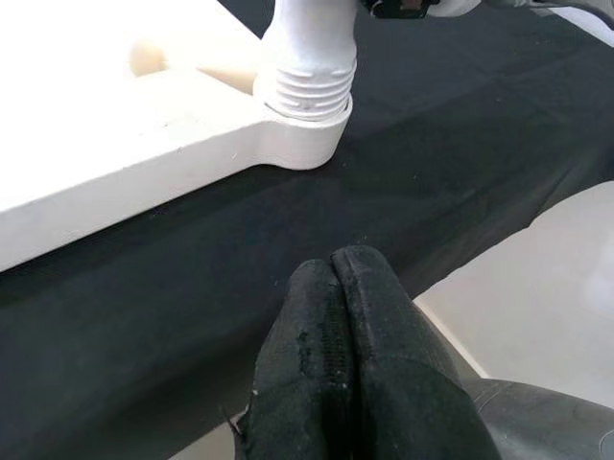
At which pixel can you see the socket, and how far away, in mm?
(304,95), 219 mm

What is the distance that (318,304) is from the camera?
2.83 inches

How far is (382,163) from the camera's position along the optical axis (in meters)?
0.286

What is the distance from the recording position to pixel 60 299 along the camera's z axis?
0.195 metres

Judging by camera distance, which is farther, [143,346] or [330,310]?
[143,346]

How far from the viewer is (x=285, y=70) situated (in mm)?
211

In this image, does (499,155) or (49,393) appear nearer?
(49,393)

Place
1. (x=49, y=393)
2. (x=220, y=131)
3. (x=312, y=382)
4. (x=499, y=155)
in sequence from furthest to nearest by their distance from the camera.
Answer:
(x=499, y=155), (x=220, y=131), (x=49, y=393), (x=312, y=382)

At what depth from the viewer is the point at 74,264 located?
0.675 feet

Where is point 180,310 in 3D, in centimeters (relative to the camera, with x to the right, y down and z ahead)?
(-6.7, 4.1, 20.3)

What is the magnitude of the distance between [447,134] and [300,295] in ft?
0.932

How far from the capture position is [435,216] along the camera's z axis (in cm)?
27.3

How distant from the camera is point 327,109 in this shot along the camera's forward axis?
0.755 ft

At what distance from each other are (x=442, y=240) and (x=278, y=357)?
242mm

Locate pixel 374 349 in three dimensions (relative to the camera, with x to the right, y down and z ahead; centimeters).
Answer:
(1.0, 1.8, 6.2)

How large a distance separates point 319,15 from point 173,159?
0.108 m

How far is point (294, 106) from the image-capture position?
0.739 feet

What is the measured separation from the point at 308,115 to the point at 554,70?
329mm
